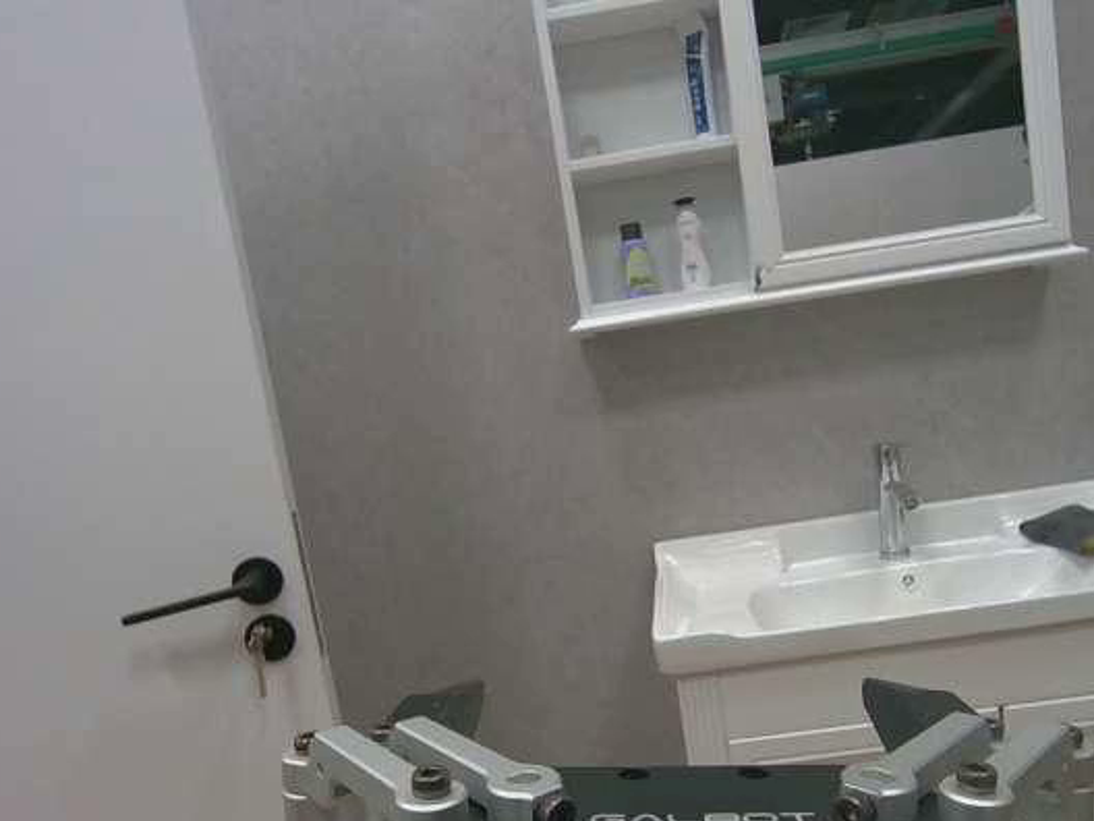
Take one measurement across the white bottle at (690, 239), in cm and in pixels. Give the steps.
Real size ≈ 10.7 cm
Opposite edges: (684, 197), (698, 289)
Size in pixels = sqrt((698 - 684)^2 + (289 - 197)^2) = 93 px
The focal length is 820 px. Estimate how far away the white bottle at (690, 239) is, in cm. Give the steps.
Distance = focal length * real size / size in pixels = 820 * 10.7 / 93 = 94.3 cm
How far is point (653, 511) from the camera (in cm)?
103.2
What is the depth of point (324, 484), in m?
0.546
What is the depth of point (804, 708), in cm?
74.0
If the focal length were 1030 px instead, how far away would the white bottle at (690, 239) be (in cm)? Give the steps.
Distance = focal length * real size / size in pixels = 1030 * 10.7 / 93 = 118.5 cm
